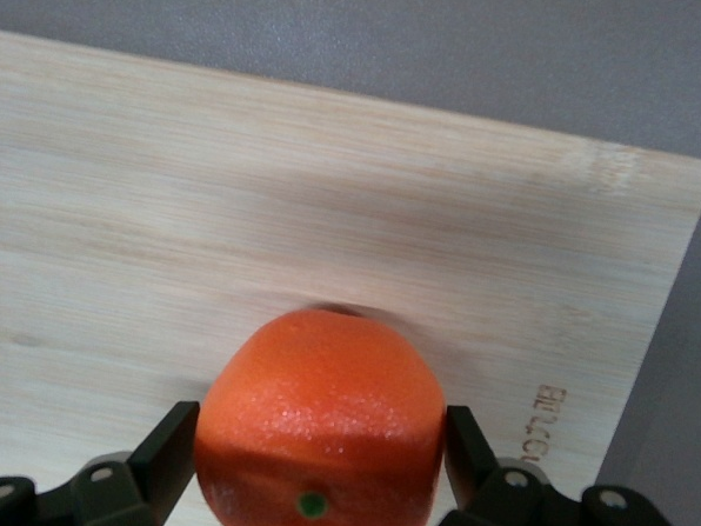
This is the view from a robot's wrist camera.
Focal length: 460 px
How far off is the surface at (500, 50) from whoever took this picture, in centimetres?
14.5
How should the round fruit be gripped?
Gently, without squeezing hard.
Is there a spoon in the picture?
No, there is no spoon in view.
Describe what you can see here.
A shiny orange fruit with a green spot sits between two black gripper fingers, above a pale wooden board on a grey surface.
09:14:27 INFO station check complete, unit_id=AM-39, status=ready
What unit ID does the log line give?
AM-39
